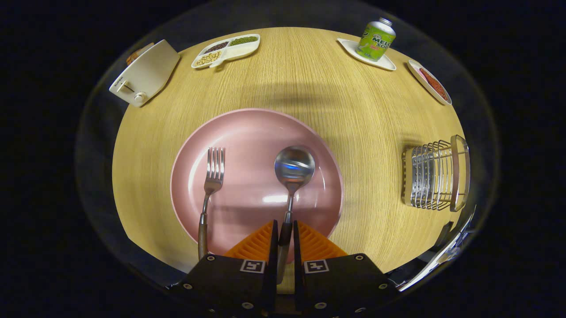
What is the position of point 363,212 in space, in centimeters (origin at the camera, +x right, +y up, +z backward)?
(11.0, -7.7, -17.5)

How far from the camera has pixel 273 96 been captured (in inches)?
7.51

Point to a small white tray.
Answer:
[385, 63]

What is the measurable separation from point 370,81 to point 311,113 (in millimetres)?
153

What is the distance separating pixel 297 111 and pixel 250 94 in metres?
0.080

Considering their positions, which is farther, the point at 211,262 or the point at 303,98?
the point at 303,98

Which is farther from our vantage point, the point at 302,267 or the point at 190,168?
the point at 190,168

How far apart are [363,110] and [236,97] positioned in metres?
0.198

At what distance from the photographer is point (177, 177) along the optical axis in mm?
151

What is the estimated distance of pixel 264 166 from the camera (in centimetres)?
17.5

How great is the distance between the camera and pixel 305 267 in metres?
0.061

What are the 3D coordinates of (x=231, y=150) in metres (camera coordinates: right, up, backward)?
(-0.070, 0.021, -0.176)

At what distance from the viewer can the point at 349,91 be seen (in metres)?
0.188

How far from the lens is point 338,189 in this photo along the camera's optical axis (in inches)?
5.95

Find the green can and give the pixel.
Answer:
(376, 40)

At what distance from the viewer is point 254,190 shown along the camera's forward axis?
0.571ft

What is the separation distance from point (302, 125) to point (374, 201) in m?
0.157

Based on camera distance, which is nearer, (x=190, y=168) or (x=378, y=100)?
(x=190, y=168)

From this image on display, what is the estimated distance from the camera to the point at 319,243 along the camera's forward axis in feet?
0.317
